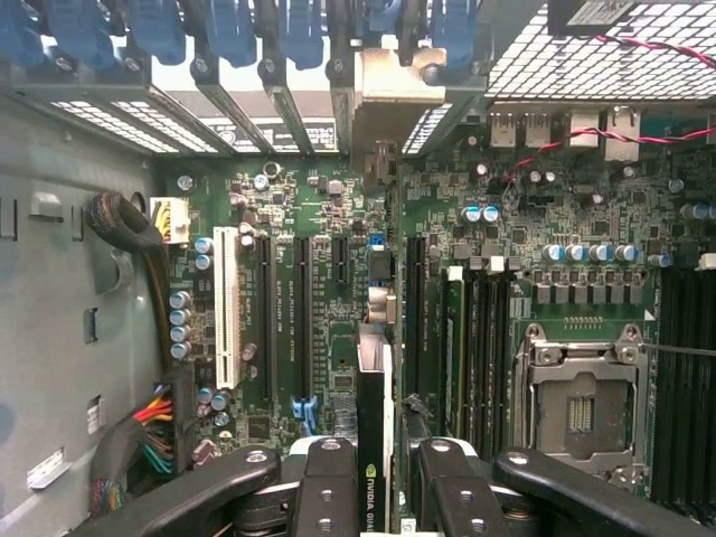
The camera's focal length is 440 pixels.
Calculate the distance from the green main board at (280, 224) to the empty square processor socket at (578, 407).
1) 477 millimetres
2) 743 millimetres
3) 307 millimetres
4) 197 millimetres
4) 197 millimetres
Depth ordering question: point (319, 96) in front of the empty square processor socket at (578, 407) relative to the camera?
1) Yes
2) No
1) Yes
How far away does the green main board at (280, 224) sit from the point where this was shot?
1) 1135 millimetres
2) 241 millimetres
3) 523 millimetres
2) 241 millimetres
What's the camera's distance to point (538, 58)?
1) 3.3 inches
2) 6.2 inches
2) 6.2 inches
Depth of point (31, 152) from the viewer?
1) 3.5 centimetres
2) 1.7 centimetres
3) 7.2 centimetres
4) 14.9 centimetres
4) 14.9 centimetres
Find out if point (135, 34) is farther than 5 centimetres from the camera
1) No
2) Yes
2) Yes
